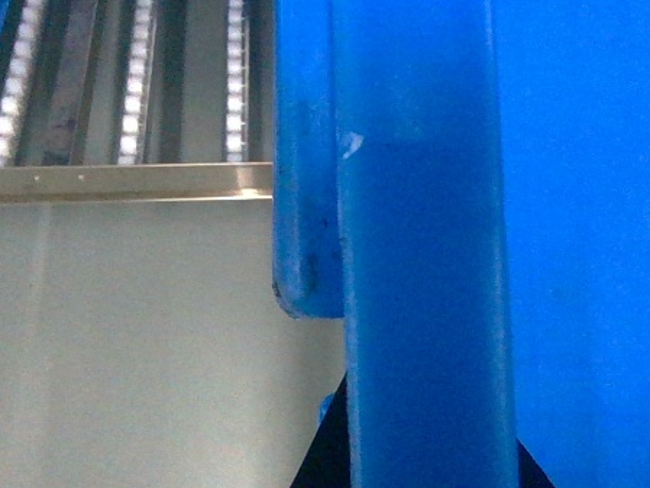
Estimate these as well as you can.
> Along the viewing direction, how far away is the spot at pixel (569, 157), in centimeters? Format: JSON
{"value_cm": 22.0}
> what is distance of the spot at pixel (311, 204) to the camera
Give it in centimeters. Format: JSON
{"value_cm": 8.5}
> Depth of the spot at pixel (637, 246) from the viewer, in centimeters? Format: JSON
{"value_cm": 21.7}
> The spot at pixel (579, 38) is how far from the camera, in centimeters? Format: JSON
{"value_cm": 22.3}
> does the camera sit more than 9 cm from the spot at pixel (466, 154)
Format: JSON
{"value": false}
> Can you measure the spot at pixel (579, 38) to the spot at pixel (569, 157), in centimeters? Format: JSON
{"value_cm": 4.8}
